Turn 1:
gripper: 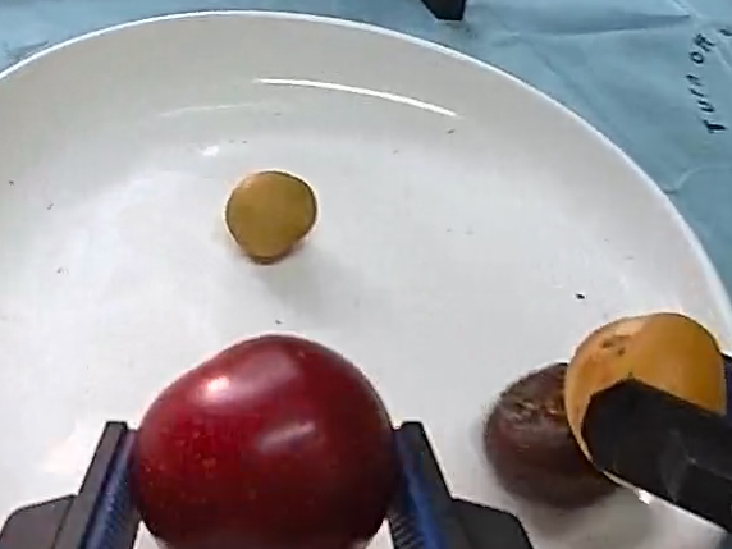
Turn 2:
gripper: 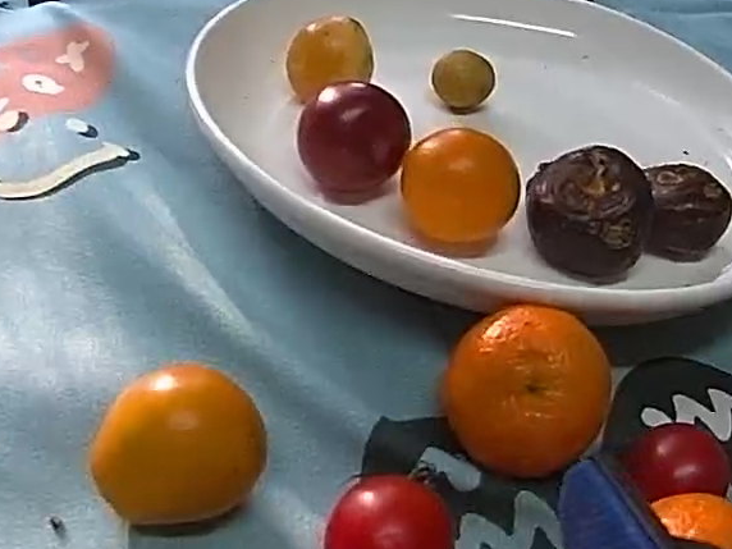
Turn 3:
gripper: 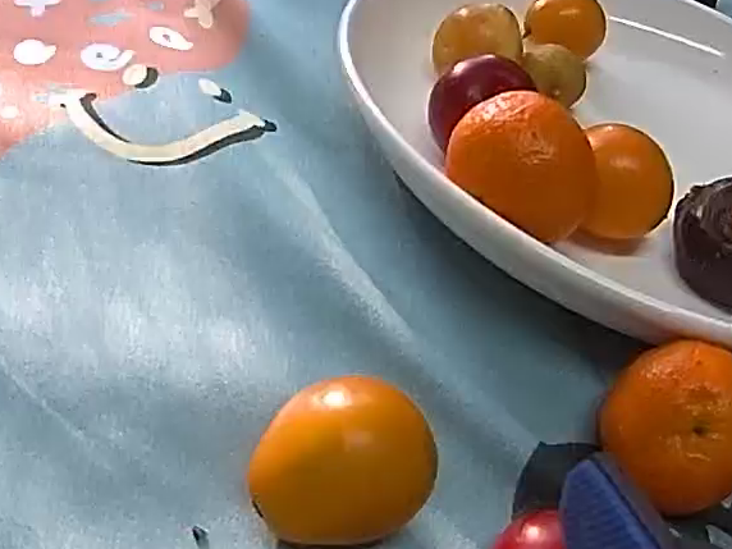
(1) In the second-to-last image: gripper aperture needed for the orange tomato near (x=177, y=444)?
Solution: Approximately 4.3 centimeters.
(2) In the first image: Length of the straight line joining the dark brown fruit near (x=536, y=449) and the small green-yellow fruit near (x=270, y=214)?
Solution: Roughly 10.4 centimeters.
